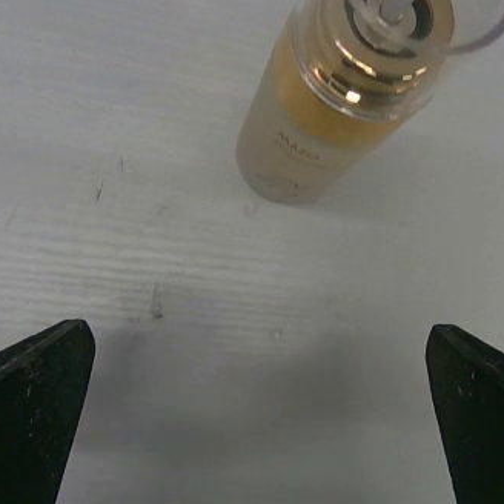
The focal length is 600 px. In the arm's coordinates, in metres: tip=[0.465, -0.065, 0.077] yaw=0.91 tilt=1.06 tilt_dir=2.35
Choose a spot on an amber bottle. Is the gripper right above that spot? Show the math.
Amber bottle: at (315, 120)
Going straight down, the gripper lands at: (229, 344)
Offset right in the image ≈ 0.007 m
Offset up in the image ≈ 0.048 m
Image right, in the arm's axes = (cos(yaw), sin(yaw)) = (cos(0.91), sin(0.91)) = (0.614, 0.790)
Image up, in the arm's axes = (-sin(yaw), cos(yaw)) = (-0.790, 0.614)
Move = offset right × image right + offset up × image up = 0.007 × (0.614, 0.790) + 0.048 × (-0.790, 0.614) = (-0.034, 0.035) m
Goal = tip + move = (0.465, -0.065) + (-0.034, 0.035) = (0.431, -0.030) m
Distance to move = √((-0.034)² + 0.035²) = 0.049 m
Lined up (within 0.02 m)? 0.049 ≥ 0.02, so no
